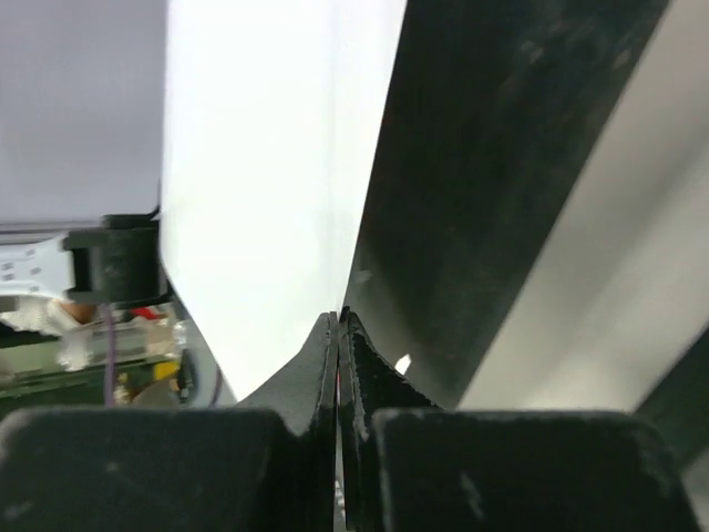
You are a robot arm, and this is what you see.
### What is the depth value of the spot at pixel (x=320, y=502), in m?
Approximately 0.060 m.

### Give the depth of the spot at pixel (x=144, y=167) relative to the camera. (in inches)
29.3 in from the camera.

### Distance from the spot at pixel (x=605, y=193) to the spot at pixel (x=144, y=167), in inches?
It comes to 29.0 in.

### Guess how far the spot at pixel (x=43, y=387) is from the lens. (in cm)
Roughly 525.0 cm.

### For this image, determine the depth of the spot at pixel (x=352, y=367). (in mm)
Estimated at 97 mm.

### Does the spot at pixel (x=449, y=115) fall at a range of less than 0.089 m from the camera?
No.

